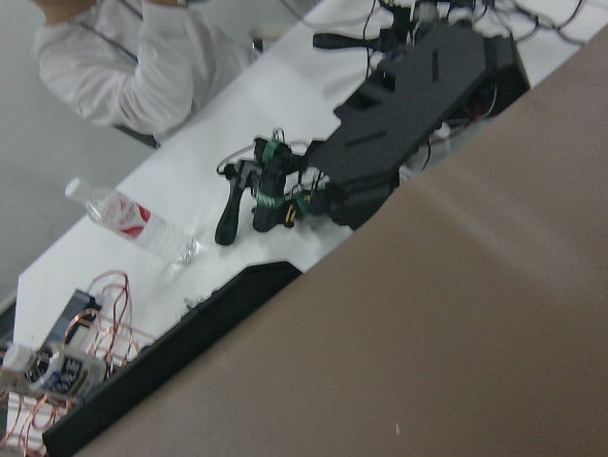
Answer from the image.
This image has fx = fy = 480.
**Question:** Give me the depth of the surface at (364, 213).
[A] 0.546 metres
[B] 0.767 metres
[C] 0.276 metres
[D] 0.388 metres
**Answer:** [A] 0.546 metres

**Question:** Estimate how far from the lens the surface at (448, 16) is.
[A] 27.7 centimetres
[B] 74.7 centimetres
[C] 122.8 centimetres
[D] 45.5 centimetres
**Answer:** [B] 74.7 centimetres

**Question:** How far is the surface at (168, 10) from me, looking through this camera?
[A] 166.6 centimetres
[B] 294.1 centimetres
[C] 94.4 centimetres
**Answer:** [C] 94.4 centimetres

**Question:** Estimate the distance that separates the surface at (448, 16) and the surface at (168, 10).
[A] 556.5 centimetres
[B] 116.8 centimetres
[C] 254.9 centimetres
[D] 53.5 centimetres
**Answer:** [D] 53.5 centimetres

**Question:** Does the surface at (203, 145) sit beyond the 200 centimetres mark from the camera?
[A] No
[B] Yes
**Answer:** [A] No

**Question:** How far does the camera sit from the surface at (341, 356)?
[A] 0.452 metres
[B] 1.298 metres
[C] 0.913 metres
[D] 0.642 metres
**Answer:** [A] 0.452 metres

